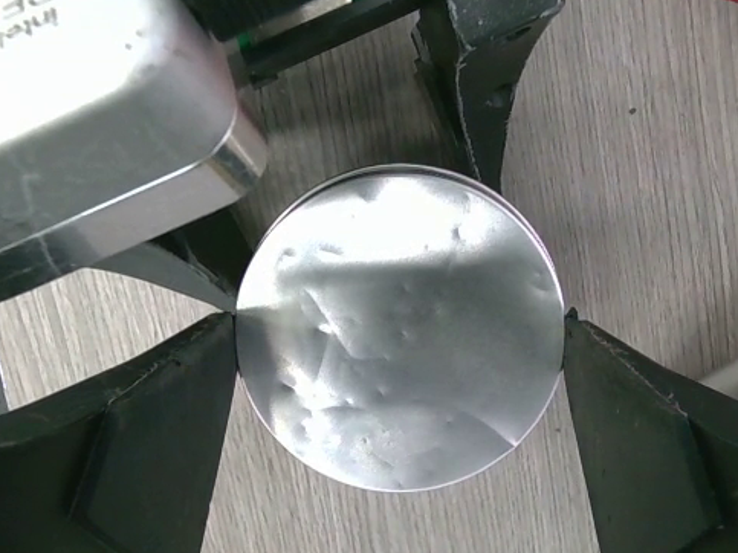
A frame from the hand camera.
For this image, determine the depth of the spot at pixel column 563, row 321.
143 millimeters.
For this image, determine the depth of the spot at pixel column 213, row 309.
229 millimeters.
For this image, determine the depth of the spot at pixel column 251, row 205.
223 millimeters.
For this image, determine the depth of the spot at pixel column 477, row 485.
237 millimeters.
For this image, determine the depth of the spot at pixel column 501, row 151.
163 millimeters.
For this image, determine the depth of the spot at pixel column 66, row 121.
50 millimeters.
